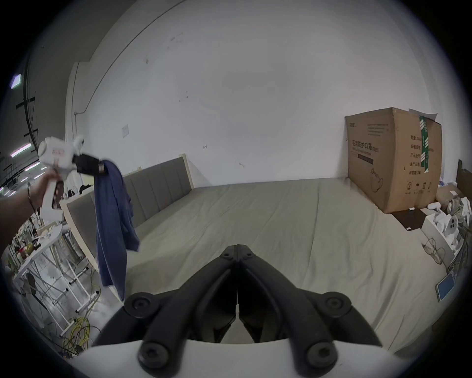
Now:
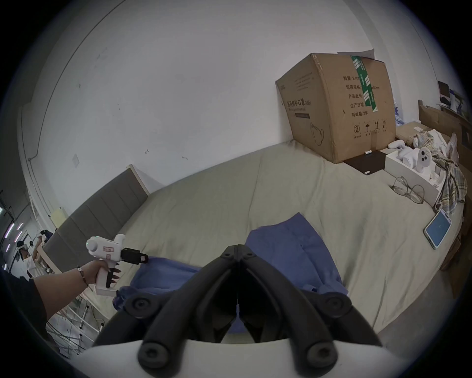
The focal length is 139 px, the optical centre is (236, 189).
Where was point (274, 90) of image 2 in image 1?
[342, 125]
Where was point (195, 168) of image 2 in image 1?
[248, 178]
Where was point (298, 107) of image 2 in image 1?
[363, 150]
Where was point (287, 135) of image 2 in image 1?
[343, 171]
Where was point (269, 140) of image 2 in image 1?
[326, 172]
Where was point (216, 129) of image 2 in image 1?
[280, 147]
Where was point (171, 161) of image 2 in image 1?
[227, 164]
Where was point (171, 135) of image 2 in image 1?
[235, 140]
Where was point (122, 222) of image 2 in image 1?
[160, 207]
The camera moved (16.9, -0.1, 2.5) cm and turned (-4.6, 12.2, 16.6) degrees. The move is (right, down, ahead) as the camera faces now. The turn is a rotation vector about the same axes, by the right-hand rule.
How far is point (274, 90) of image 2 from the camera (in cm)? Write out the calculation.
Same point in image 1: (342, 125)
Lens distortion: too large to triangulate
Depth: about 88.4 cm
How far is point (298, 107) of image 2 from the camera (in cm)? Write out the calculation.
Same point in image 1: (363, 150)
Lens distortion: too large to triangulate
Depth: about 71.1 cm
